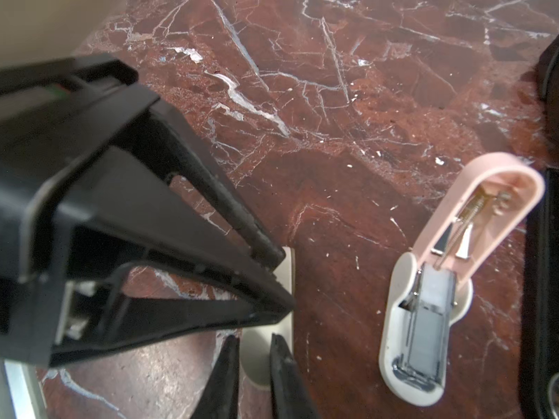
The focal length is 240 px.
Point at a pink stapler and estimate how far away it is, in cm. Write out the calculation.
Location: (494, 194)
Edges: (389, 387), (507, 153)
Apparent size = √((507 − 389)² + (387 − 153)²) = 262 px
Physical size ≈ 10.9 cm
Depth = focal length × physical size / apparent size = 240 × 10.9 / 262 = 10.0 cm
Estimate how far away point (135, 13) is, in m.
0.335
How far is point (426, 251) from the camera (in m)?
0.116
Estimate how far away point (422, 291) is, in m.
0.121
